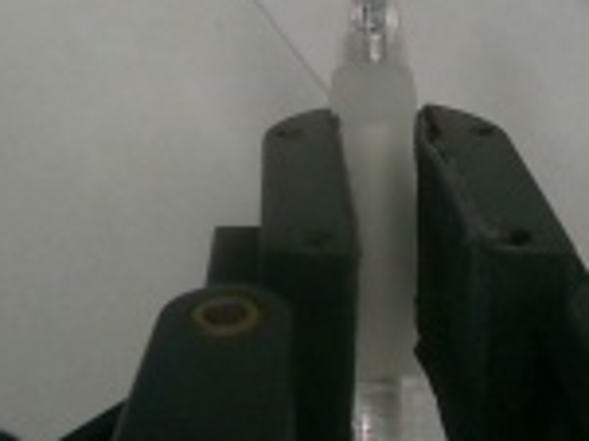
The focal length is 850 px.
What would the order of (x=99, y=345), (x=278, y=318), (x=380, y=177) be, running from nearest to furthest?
(x=278, y=318) < (x=380, y=177) < (x=99, y=345)

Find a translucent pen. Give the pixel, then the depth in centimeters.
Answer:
[372,83], 9.8 centimeters

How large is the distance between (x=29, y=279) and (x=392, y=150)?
72 millimetres

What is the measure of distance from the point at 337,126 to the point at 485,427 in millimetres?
38

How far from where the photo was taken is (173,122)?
14.5cm

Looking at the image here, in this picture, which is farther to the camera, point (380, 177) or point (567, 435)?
point (380, 177)

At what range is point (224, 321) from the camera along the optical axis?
7.4cm

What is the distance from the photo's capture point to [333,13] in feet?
0.485

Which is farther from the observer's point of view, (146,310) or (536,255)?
(146,310)

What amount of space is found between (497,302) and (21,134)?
0.099 metres

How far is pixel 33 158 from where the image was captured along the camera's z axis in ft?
0.476

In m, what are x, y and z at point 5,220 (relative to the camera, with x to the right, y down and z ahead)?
(-0.048, 0.000, 0.143)

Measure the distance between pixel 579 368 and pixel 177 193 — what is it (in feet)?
0.282

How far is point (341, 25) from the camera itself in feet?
0.483

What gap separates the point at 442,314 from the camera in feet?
0.280

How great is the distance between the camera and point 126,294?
13.8 cm

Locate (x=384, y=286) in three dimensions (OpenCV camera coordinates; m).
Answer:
(0.010, 0.007, 0.092)

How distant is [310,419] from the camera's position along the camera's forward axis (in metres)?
0.080
